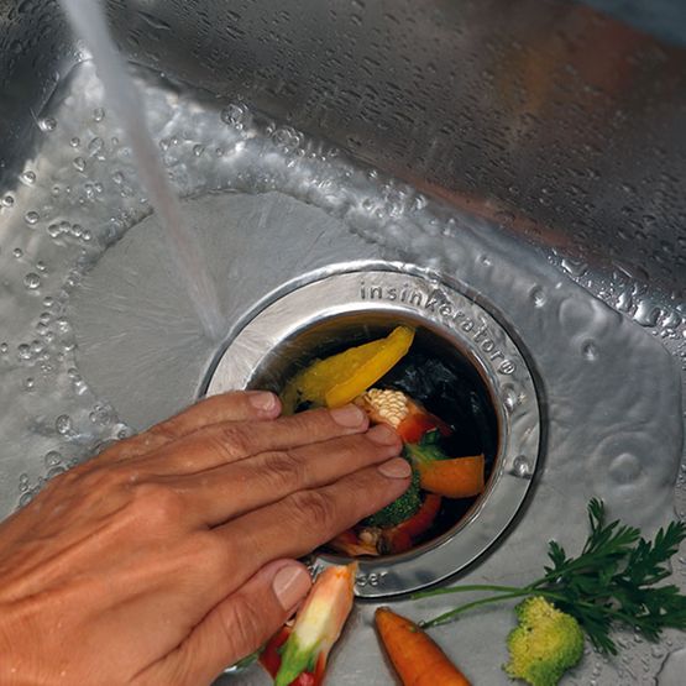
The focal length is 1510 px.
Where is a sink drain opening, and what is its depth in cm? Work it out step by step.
Pixel: (430, 376)
Edge pixels: (314, 277), (512, 517)
Apparent size = √((512 - 314)² + (517 - 277)²) = 311 px
Real size ≈ 11.2 cm
Depth = focal length × real size / apparent size = 1510 × 11.2 / 311 = 54.4 cm
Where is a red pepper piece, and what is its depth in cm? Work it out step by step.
Pixel: (420, 424)
Edge pixels: (398, 425), (445, 423)
Apparent size = √((445 - 398)² + (425 - 423)²) = 47 px
Real size ≈ 1.7 cm
Depth = focal length × real size / apparent size = 1510 × 1.7 / 47 = 54.6 cm
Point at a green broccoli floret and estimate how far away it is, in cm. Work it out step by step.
Pixel: (398, 507)
Edge pixels: (367, 525), (418, 488)
Apparent size = √((418 - 367)² + (525 - 488)²) = 63 px
Real size ≈ 2.2 cm
Depth = focal length × real size / apparent size = 1510 × 2.2 / 63 = 52.7 cm
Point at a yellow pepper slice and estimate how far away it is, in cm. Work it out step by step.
Pixel: (346, 372)
Edge pixels: (283, 404), (413, 339)
Apparent size = √((413 - 283)² + (404 - 339)²) = 145 px
Real size ≈ 5.2 cm
Depth = focal length × real size / apparent size = 1510 × 5.2 / 145 = 54.2 cm
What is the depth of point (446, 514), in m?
0.534
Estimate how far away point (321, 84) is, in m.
0.562
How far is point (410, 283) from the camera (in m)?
0.553
